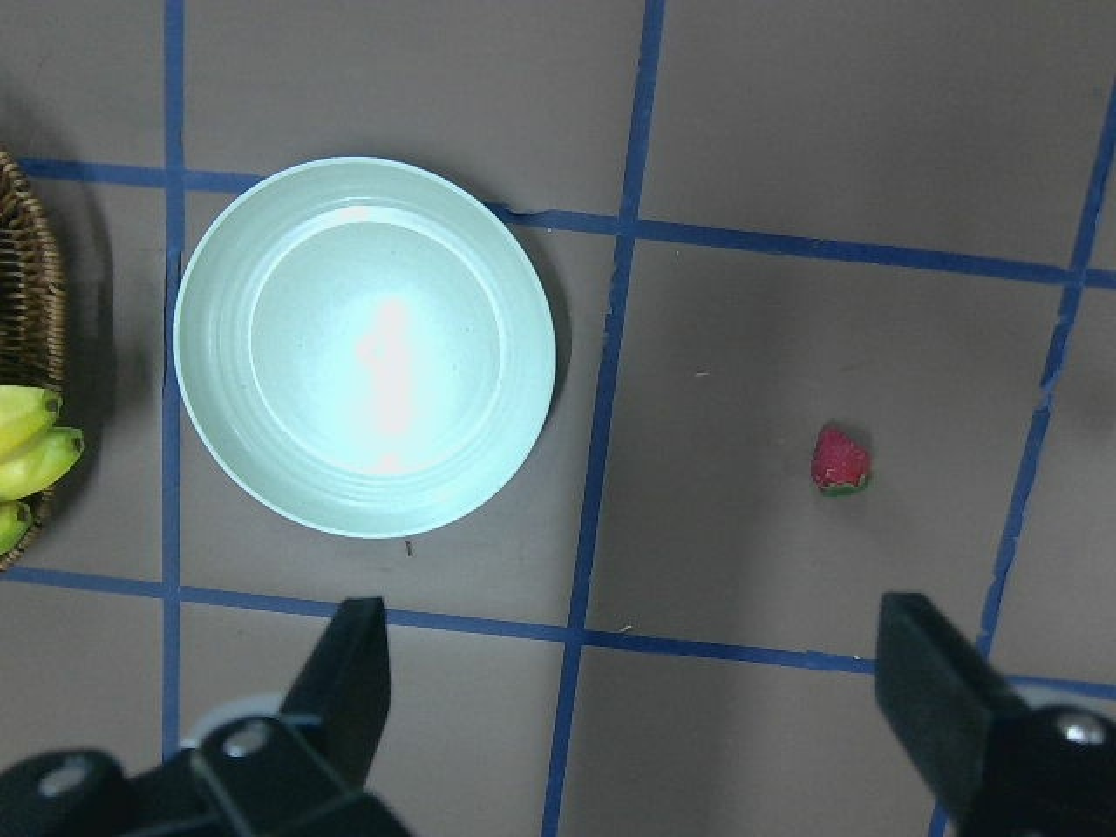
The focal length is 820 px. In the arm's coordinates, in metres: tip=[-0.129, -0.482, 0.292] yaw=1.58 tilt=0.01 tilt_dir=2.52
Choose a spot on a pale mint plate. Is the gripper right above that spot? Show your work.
Pale mint plate: pixel (367, 330)
Going straight down, the gripper lands at: (603, 380)
Error right in the picture: about -0.126 m
Error up in the picture: about 0.030 m
Picture right, in the arm's axes = (cos(yaw), sin(yaw)) = (cos(1.58), sin(1.58)) = (-0.009, 1.000)
Picture up, in the arm's axes = (-sin(yaw), cos(yaw)) = (-1.000, -0.009)
Move = error right * picture right + error up * picture up = -0.126 * (-0.009, 1.000) + 0.030 * (-1.000, -0.009) = (-0.029, -0.126) m
New position = tip + move = (-0.129, -0.482) + (-0.029, -0.126) = (-0.158, -0.608) m
Length of the move = sqrt((-0.029)^2 + (-0.126)^2) = 0.129 m
Lined up (within 0.02 m)? 0.129 >= 0.02, so no
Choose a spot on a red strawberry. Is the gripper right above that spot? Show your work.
Red strawberry: pixel (843, 462)
Going straight down, the gripper lands at: (603, 380)
Error right in the picture: about 0.126 m
Error up in the picture: about -0.042 m
Picture right, in the arm's axes = (cos(yaw), sin(yaw)) = (cos(1.58), sin(1.58)) = (-0.009, 1.000)
Picture up, in the arm's axes = (-sin(yaw), cos(yaw)) = (-1.000, -0.009)
Move = error right * picture right + error up * picture up = 0.126 * (-0.009, 1.000) + (-0.042) * (-1.000, -0.009) = (0.041, 0.126) m
New position = tip + move = (-0.129, -0.482) + (0.041, 0.126) = (-0.088, -0.356) m
Length of the move = sqrt(0.041^2 + 0.126^2) = 0.133 m
Lined up (within 0.02 m)? 0.133 >= 0.02, so no
